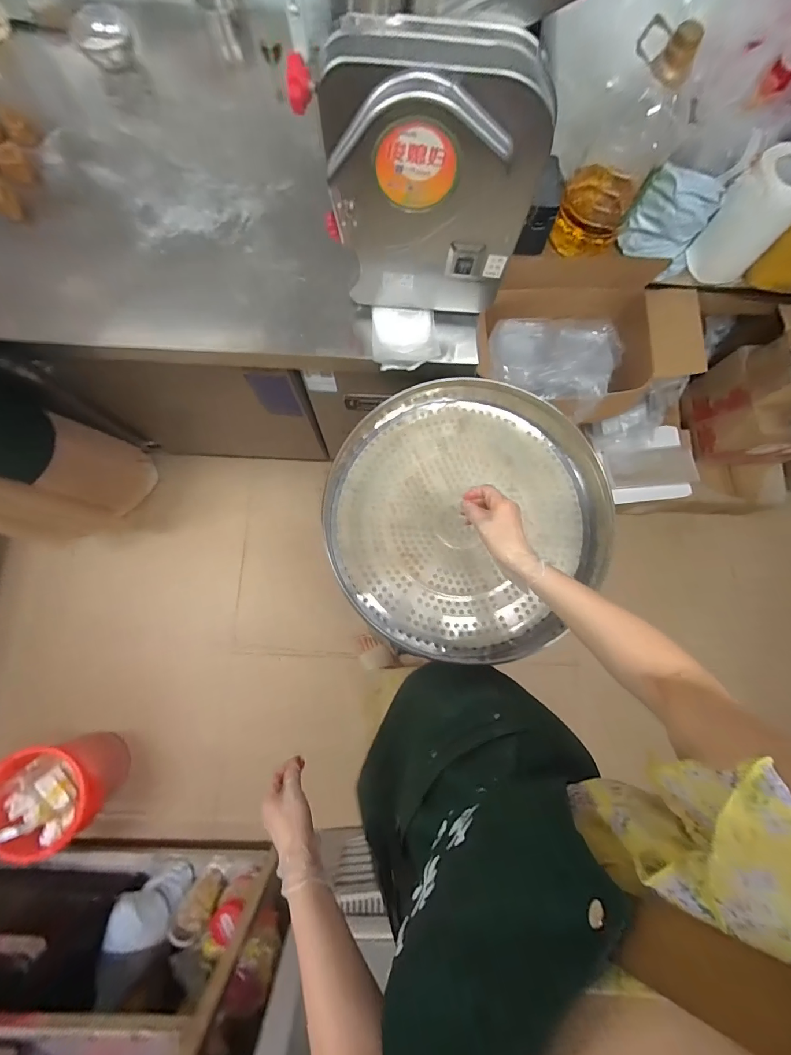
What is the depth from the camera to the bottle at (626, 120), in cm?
77.7
